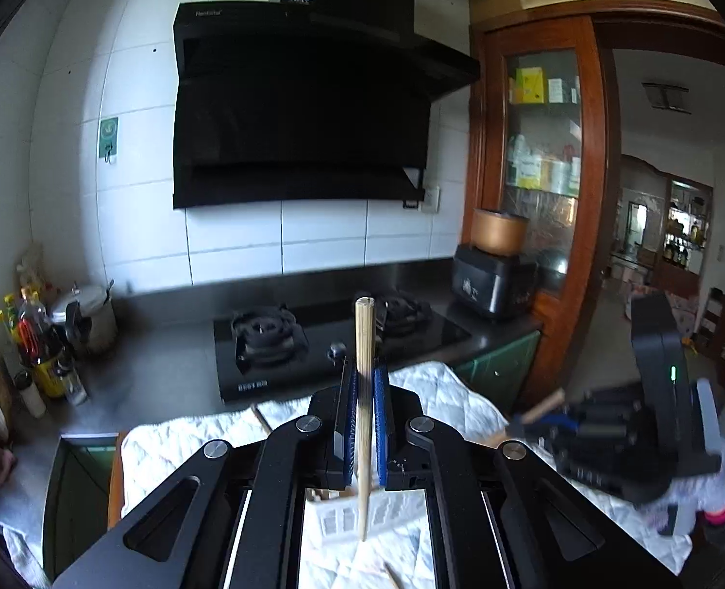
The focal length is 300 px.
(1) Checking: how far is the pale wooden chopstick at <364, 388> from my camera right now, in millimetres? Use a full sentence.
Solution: The depth of the pale wooden chopstick at <364, 388> is 110 mm.
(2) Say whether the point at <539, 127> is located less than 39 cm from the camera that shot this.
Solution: No
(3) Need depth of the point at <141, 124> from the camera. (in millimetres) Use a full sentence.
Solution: The estimated depth of the point at <141, 124> from the camera is 632 mm.
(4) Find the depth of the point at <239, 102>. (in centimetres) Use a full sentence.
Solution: The distance between the lens and the point at <239, 102> is 68.7 cm.
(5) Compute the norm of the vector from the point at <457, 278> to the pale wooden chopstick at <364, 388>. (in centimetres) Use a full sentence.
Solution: The vector from the point at <457, 278> to the pale wooden chopstick at <364, 388> has a length of 104.7 cm.
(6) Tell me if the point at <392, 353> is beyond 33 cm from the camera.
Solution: Yes
